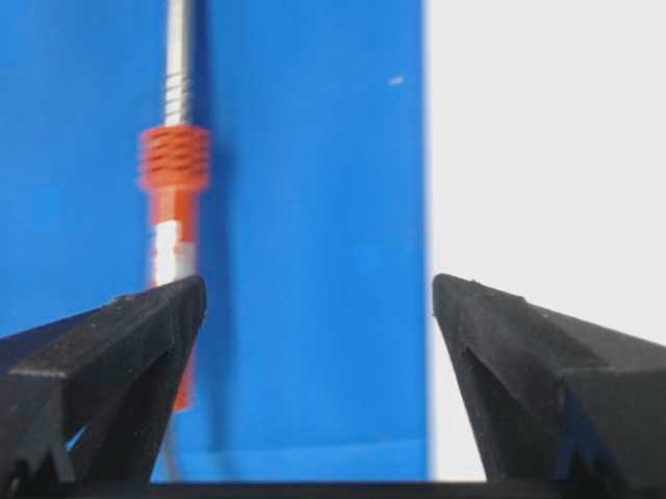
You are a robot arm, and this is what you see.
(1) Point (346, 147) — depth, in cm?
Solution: Somewhere near 28.8 centimetres.
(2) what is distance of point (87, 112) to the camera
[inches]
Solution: Roughly 10.9 inches from the viewpoint.
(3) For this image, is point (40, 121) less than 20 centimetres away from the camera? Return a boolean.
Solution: false
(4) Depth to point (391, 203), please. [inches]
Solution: Around 11.4 inches.
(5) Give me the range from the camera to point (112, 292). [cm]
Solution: It's 27.4 centimetres away.
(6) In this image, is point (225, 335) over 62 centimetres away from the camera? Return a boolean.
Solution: false
